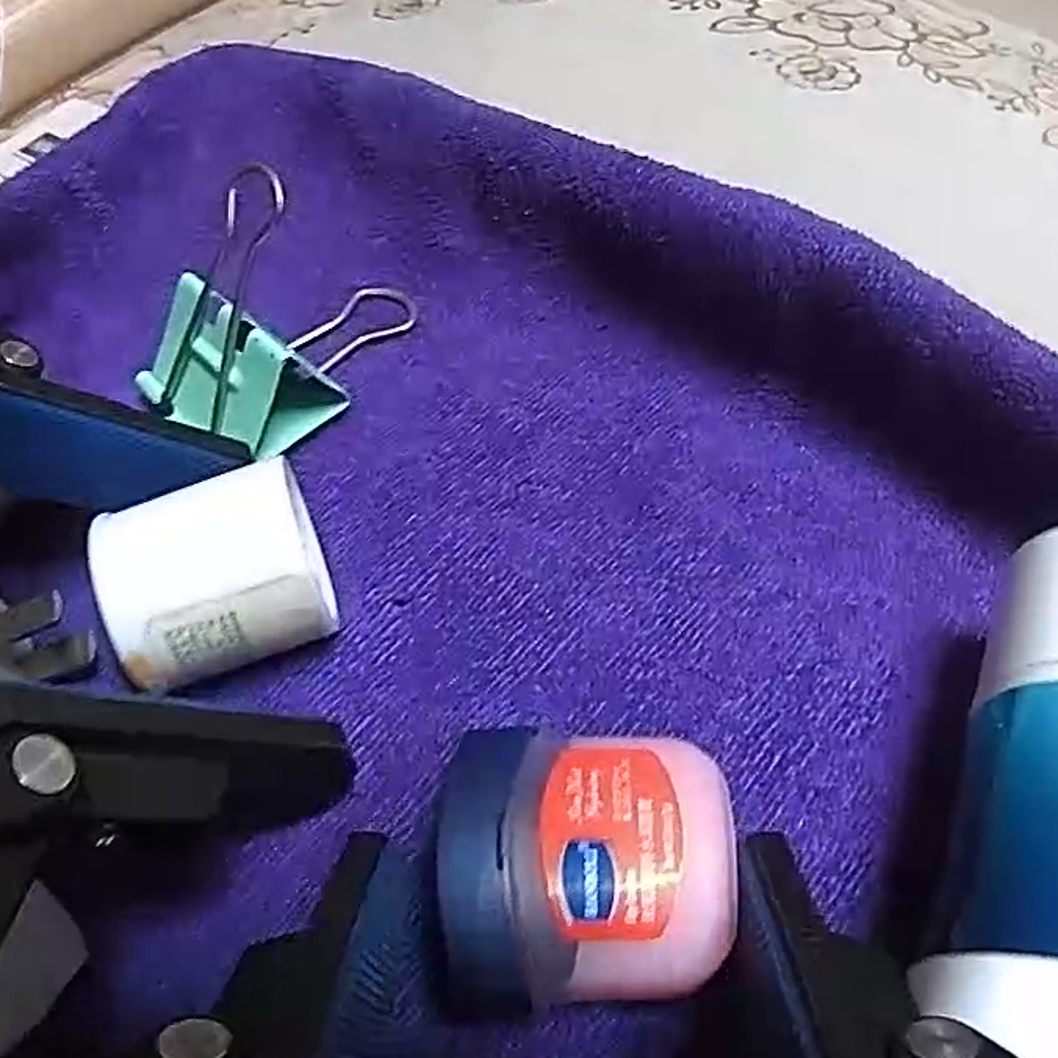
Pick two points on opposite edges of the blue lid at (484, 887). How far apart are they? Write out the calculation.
True size ≈ 3.6 cm
Endpoints: (482, 1015), (487, 730)
Size in the image = √((487 − 482)² + (1015 − 730)²) = 285 px
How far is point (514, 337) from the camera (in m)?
0.184
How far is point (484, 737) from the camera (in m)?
0.124
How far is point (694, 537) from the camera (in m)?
0.157
